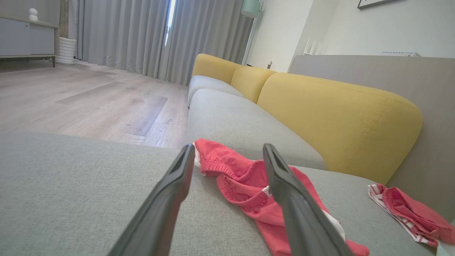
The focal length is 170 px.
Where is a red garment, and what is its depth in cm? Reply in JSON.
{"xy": [242, 181], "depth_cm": 26.6}
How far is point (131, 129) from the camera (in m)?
1.195
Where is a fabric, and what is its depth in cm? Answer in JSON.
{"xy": [357, 122], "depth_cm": 69.1}
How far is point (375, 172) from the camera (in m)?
0.729
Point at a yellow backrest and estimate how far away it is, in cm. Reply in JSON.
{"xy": [250, 76], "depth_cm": 197.2}
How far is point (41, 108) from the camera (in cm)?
110.4
